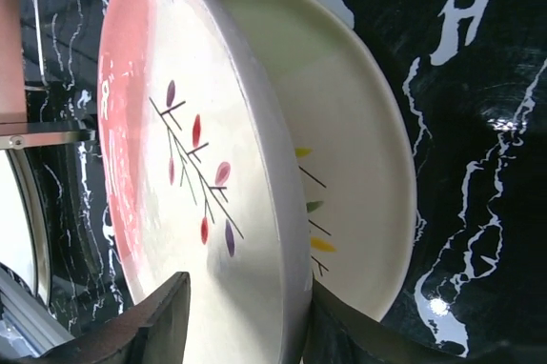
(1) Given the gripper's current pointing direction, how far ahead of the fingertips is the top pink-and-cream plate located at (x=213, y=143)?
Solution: 0.037 metres
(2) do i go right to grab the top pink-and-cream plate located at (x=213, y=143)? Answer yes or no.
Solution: no
